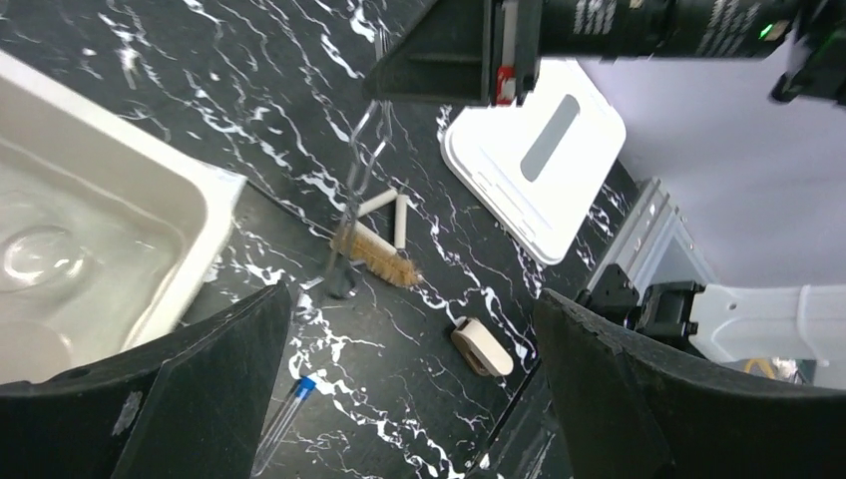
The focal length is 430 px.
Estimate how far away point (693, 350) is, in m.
0.421
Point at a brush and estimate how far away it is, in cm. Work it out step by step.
Location: (395, 268)
Edge pixels: (353, 240), (419, 281)
Span in the image = sqrt((419 - 353)^2 + (281 - 240)^2) = 78 px
Actual span: about 7.6 cm
Distance = focal length * actual span / span in the image = 430 * 7.6 / 78 = 41.9 cm
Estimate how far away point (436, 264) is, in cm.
46.2
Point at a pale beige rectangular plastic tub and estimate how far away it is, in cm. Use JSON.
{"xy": [60, 127], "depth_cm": 22.1}
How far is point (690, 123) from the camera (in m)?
0.595
